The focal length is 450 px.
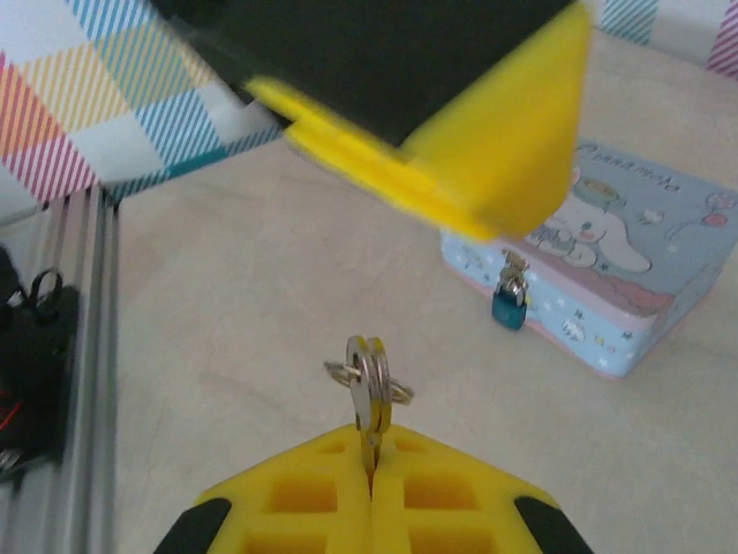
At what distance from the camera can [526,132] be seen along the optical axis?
68 mm

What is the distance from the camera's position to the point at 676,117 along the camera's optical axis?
18.63 inches

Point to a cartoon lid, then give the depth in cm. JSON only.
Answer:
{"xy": [646, 290], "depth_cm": 25.4}

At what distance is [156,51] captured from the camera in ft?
1.80

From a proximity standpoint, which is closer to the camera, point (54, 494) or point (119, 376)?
point (54, 494)

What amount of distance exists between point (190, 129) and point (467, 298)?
1.544 feet

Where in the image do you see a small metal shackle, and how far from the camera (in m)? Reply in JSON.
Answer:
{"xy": [507, 305], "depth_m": 0.325}

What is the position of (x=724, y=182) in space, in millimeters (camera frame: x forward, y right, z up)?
(398, 320, 85)

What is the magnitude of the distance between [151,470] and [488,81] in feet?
1.14

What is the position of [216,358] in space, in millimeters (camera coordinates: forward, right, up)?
(377, -123, -66)

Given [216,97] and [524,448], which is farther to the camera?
[216,97]

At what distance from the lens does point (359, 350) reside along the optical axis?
0.08 m

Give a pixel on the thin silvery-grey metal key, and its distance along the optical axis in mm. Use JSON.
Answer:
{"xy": [366, 398], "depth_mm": 75}

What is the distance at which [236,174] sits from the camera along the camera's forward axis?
1.871 ft

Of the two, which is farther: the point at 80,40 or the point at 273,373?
the point at 80,40

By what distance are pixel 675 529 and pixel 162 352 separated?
38.1 centimetres

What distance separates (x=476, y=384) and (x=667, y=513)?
0.12 m

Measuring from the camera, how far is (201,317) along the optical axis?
41.2 cm

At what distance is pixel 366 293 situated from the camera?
393 millimetres

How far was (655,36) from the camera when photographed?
574mm
